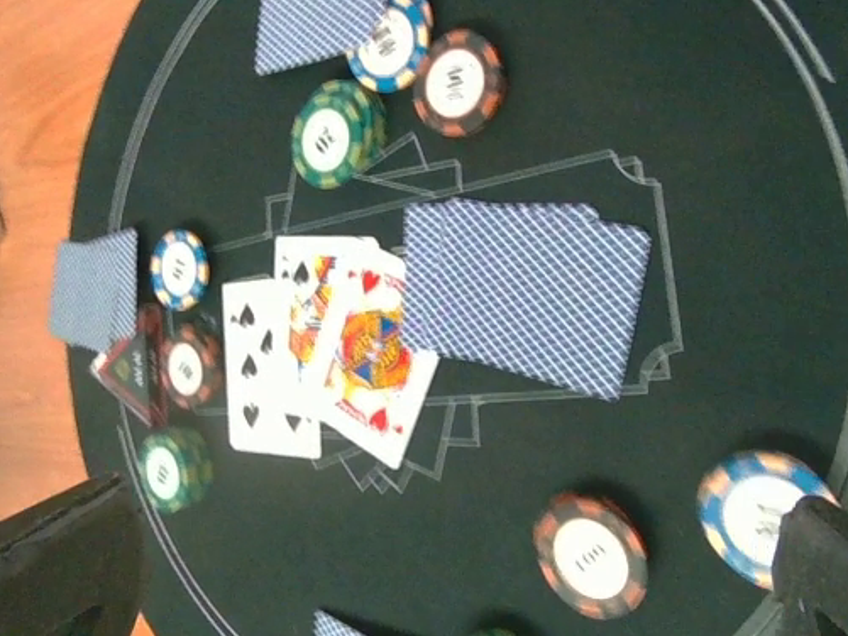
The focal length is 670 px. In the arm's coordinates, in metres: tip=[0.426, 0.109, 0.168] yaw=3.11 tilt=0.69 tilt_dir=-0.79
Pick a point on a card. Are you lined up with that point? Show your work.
Card: at (376, 379)
Spot straight below the gripper: (697, 391)
Offset right in the picture ≈ -0.137 m
Offset up in the picture ≈ -0.005 m
Picture right, in the arm's axes = (cos(yaw), sin(yaw)) = (cos(3.11), sin(3.11)) = (-1.000, 0.032)
Picture up, in the arm's axes = (-sin(yaw), cos(yaw)) = (-0.032, -1.000)
Move = offset right · picture right + offset up · picture up = -0.137 · (-1.000, 0.032) + (-0.005) · (-0.032, -1.000) = (0.137, 0.001) m
Target = tip + move = (0.426, 0.109) + (0.137, 0.001) = (0.563, 0.110) m
Length of the move = √(0.137² + 0.001²) = 0.137 m
Lined up (within 0.02 m)? 0.137 ≥ 0.02, so no
